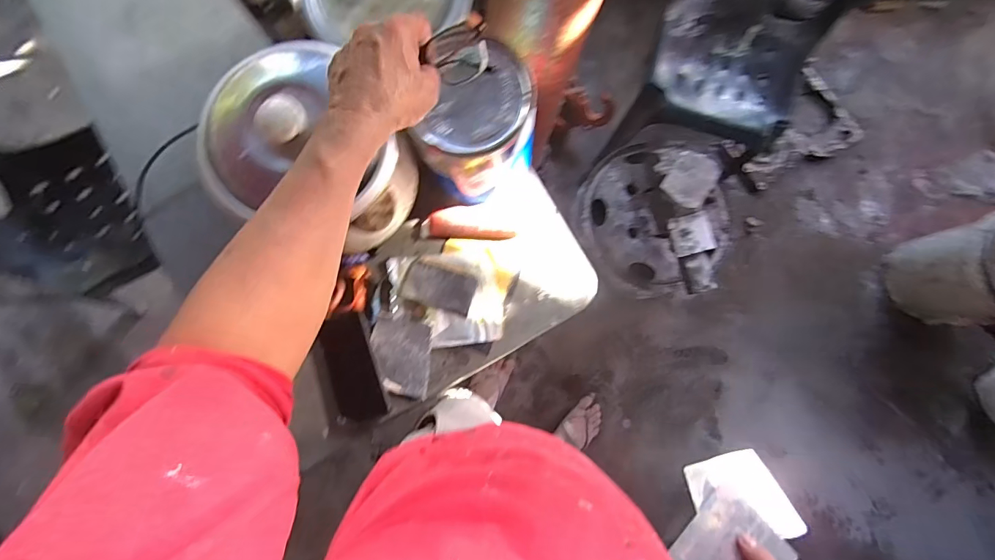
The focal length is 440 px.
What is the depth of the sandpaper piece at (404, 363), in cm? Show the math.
Opposite edges: (402, 316), (403, 396)
Real size ≈ 12.3 cm
Apparent size = √((403 − 402)² + (396 − 316)²) = 80 px
Depth = focal length × real size ÷ apparent size = 440 × 12.3 ÷ 80 = 67.7 cm
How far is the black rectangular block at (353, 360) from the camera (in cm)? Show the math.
Opposite edges: (335, 314), (366, 421)
Real size ≈ 17.2 cm
Apparent size = √((366 − 335)² + (421 − 314)²) = 111 px
Depth = focal length × real size ÷ apparent size = 440 × 17.2 ÷ 111 = 68.2 cm
